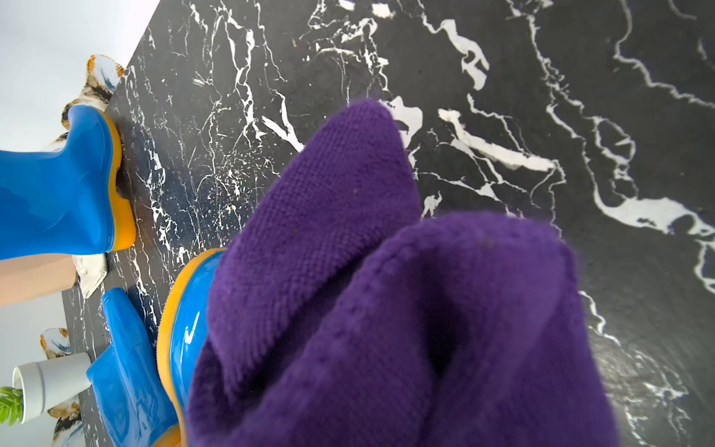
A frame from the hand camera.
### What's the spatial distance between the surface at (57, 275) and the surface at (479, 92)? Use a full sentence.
Going straight from the surface at (57, 275) to the surface at (479, 92) covers 77.4 cm.

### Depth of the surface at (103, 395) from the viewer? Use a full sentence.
From the viewpoint of this photo, the surface at (103, 395) is 38.5 cm away.

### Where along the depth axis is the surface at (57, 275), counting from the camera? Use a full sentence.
The surface at (57, 275) is at a depth of 50.4 cm.

